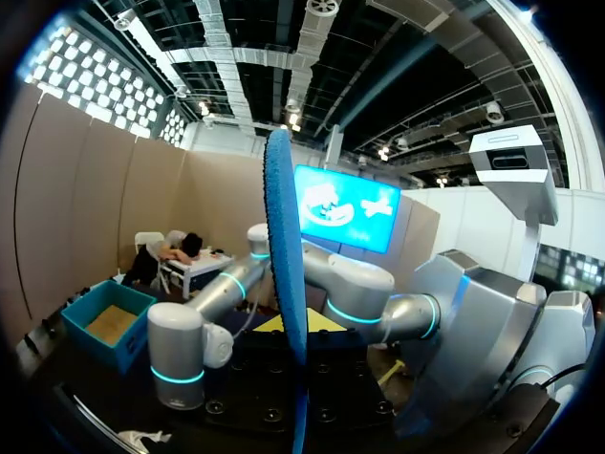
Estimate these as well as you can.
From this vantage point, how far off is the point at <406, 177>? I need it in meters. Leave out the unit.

7.0

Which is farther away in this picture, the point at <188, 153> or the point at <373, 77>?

point at <373, 77>

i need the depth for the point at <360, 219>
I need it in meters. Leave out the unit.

1.8

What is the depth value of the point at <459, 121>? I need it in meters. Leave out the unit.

3.1

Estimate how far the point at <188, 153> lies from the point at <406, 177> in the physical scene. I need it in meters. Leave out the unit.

7.4

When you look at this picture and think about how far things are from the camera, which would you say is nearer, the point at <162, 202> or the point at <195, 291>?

point at <195, 291>

